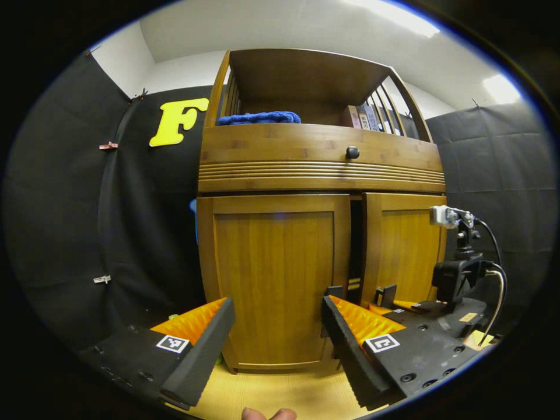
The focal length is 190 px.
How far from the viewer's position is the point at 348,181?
0.320m

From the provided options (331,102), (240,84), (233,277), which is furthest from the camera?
(331,102)

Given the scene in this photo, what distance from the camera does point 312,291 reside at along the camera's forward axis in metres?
0.315

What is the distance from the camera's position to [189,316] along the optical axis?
0.100 metres

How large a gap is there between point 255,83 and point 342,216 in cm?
64.9

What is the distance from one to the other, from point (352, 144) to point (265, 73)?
489 mm

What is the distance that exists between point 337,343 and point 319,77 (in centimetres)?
79.8

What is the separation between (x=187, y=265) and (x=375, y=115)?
106.3 centimetres

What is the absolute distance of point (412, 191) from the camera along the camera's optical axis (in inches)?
12.86

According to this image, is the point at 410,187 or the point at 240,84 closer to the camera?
the point at 410,187

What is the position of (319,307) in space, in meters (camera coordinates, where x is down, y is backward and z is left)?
(0.215, -0.313, -0.079)

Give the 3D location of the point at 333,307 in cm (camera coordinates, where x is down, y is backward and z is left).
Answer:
(8.6, -12.4, -4.2)

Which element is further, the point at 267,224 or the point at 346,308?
the point at 267,224

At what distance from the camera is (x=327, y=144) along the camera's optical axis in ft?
1.061

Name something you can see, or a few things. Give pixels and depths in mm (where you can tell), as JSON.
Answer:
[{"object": "folded blue cloth", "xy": [259, 118], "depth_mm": 363}, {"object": "pale wooden bench", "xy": [277, 394]}, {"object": "varnished bamboo double-door shoe cabinet", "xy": [321, 233], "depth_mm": 320}, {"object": "small dark round knob", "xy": [352, 153], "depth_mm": 302}]

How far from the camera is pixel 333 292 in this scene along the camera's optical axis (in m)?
0.282

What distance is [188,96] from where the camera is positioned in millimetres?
706

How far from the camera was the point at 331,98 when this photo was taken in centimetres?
65.7
